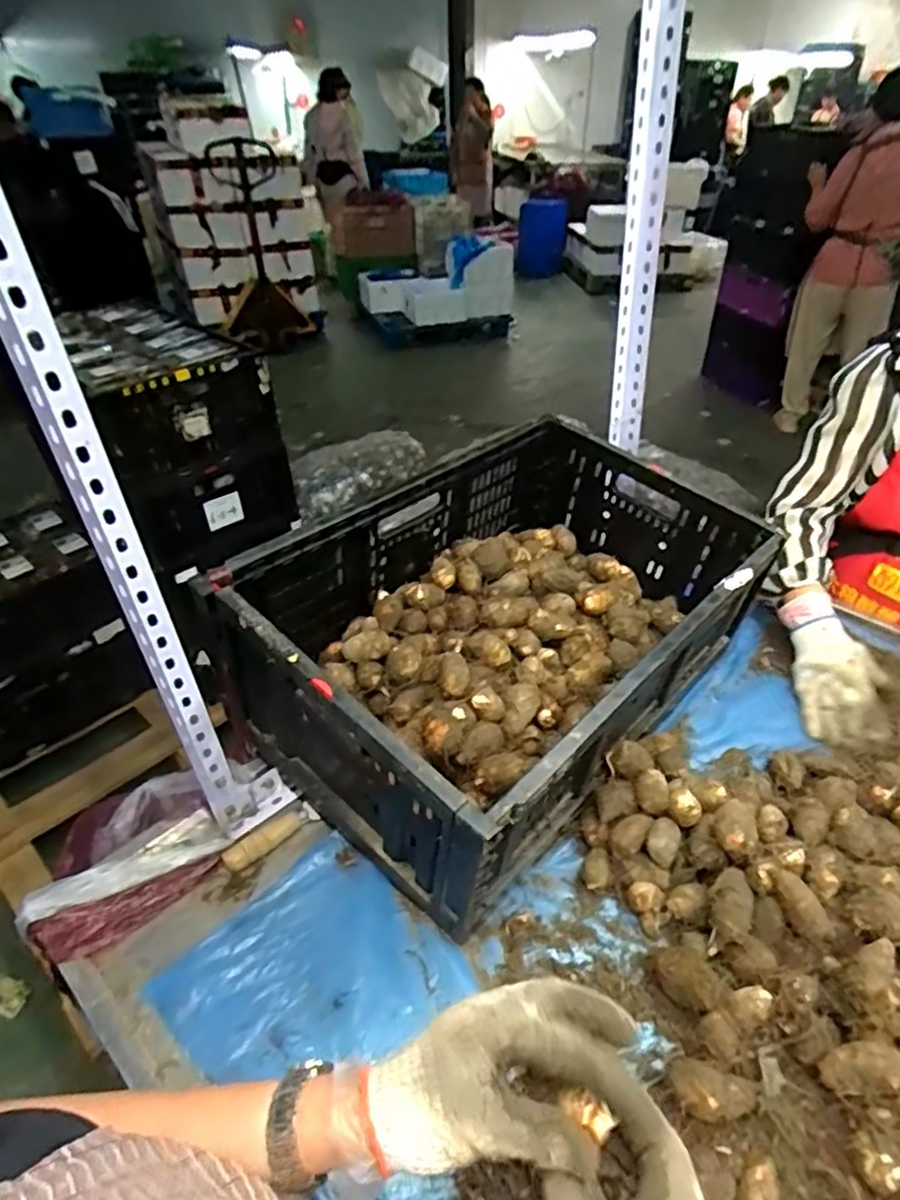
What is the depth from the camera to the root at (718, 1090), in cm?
53.8
